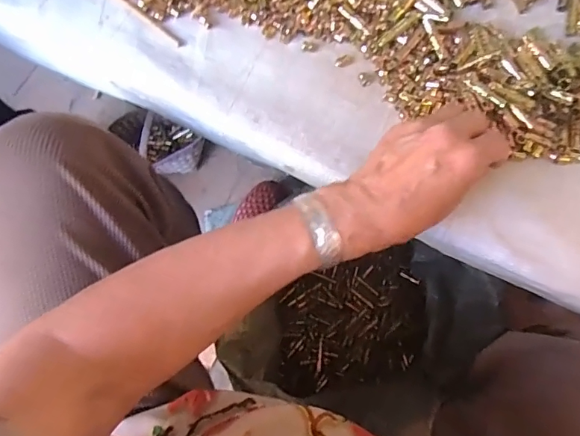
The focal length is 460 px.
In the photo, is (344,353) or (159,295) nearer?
(159,295)

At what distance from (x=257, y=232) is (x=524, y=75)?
26.8 centimetres

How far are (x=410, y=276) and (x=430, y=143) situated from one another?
39.8 centimetres

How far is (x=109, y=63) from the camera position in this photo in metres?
0.42

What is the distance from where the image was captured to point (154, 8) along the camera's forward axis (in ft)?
1.37

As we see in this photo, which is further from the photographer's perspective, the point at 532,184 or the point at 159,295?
the point at 532,184

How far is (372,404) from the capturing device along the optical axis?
22.24 inches

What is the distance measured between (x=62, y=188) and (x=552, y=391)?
1.307 ft

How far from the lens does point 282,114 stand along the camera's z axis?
1.308 ft

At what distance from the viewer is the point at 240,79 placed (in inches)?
16.03

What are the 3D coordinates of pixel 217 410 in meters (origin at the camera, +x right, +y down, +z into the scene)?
(-0.055, 0.146, 0.356)

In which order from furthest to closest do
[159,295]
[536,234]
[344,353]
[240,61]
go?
[344,353] > [240,61] > [536,234] > [159,295]

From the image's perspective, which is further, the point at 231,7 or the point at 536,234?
the point at 231,7

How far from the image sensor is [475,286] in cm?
58.4

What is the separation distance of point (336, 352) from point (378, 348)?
0.06 meters

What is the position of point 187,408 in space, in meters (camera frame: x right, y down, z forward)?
(-0.077, 0.143, 0.351)

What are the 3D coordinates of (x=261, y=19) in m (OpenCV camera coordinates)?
(-0.026, -0.185, 0.419)

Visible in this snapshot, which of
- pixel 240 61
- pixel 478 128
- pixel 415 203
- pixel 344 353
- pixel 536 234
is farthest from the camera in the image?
pixel 344 353

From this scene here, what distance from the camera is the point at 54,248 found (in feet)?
1.13

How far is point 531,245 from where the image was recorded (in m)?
0.37

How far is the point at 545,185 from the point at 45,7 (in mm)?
477

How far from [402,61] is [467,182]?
0.500 ft

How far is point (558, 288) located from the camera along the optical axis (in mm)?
366
